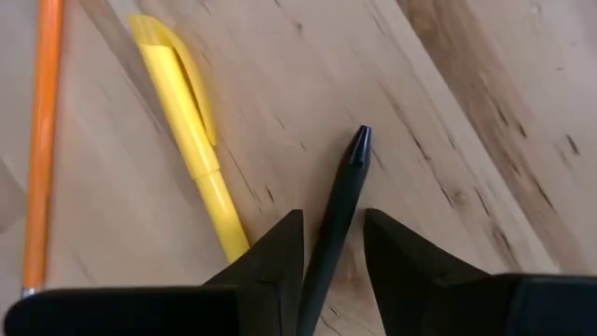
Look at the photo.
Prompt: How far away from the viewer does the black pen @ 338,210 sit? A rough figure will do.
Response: 0.08 m

